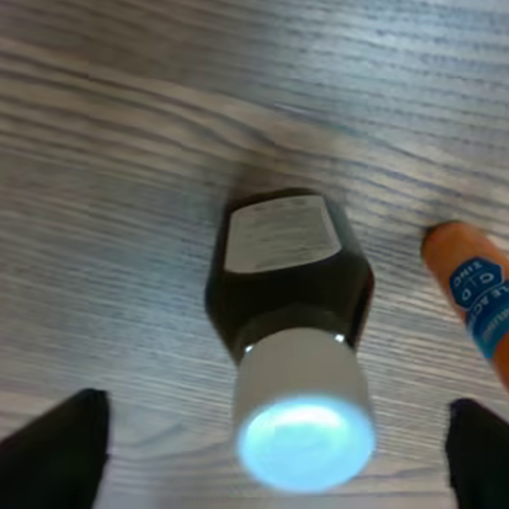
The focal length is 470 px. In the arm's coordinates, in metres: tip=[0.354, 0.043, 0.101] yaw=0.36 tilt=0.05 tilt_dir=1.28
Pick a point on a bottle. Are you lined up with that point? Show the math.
Bottle: pixel (293, 282)
Going straight down, the gripper lands at: (272, 416)
Error right in the picture ≈ 0.006 m
Error up in the picture ≈ 0.011 m
Picture right, in the arm's axes = (cos(yaw), sin(yaw)) = (cos(0.36), sin(0.36)) = (0.936, 0.352)
Picture up, in the arm's axes = (-sin(yaw), cos(yaw)) = (-0.352, 0.936)
Move = error right * picture right + error up * picture up = 0.006 * (0.936, 0.352) + 0.011 * (-0.352, 0.936) = (0.002, 0.012) m
Target = tip + move = (0.354, 0.043) + (0.002, 0.012) = (0.356, 0.055) m
Length of the move = sqrt(0.002^2 + 0.012^2) = 0.012 m
Lined up (within 0.02 m)? 0.012 < 0.02, so yes
